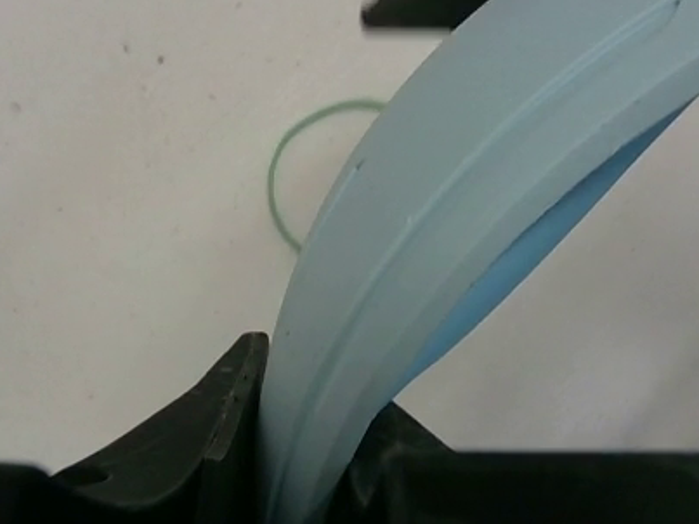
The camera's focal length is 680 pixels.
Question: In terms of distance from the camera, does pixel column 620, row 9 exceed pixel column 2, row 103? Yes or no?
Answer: no

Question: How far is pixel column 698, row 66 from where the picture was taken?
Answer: approximately 0.073 m

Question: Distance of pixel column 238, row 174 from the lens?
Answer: approximately 0.476 m

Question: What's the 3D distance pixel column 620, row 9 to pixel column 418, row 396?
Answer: approximately 0.401 m

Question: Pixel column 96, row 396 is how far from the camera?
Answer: approximately 0.444 m

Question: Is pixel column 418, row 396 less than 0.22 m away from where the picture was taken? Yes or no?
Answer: no

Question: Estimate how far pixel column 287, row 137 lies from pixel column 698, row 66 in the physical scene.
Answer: approximately 0.423 m

